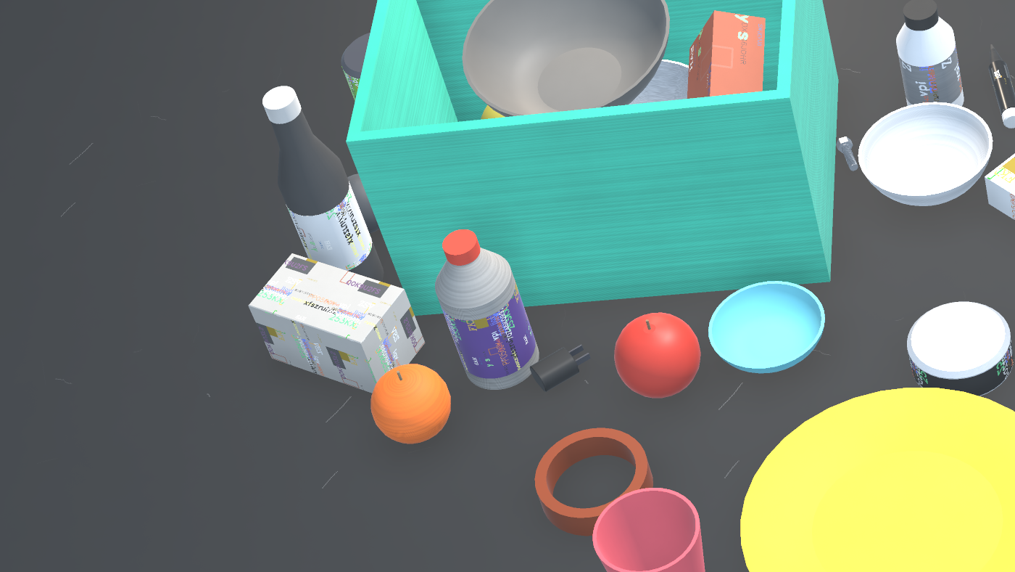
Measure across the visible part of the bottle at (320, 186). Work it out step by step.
Real span ≈ 5.8 cm
Endpoints: (285, 201), (346, 177)
Span in pixels = √((346 - 285)² + (201 - 177)²) = 66 px
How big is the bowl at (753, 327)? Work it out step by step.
Real span ≈ 9.7 cm
Endpoints: (709, 327), (823, 327)
Span in pixels = 823 - 709 = 114 px
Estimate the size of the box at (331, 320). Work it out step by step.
Real span ≈ 15.2 cm
Endpoints: (257, 295), (418, 351)
Span in pixels = √((418 - 257)² + (351 - 295)²) = 170 px
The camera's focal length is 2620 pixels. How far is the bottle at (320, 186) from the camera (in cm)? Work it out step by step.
Distance = focal length · real span / span in pixels = 2620 · 5.8 / 66 = 230.2 cm
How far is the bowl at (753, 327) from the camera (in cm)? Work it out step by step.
Distance = focal length · real span / span in pixels = 2620 · 9.7 / 114 = 222.9 cm
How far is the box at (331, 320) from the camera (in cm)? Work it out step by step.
Distance = focal length · real span / span in pixels = 2620 · 15.2 / 170 = 234.3 cm
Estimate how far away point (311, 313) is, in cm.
230.9
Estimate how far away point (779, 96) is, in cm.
213.7
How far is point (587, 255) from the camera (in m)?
2.297
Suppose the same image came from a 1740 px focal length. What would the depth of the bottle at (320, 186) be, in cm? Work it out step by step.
Distance = focal length · real span / span in pixels = 1740 · 5.8 / 66 = 152.9 cm
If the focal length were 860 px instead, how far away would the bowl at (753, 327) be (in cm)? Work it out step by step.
Distance = focal length · real span / span in pixels = 860 · 9.7 / 114 = 73.2 cm
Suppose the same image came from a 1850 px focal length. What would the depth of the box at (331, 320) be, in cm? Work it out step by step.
Distance = focal length · real span / span in pixels = 1850 · 15.2 / 170 = 165.4 cm
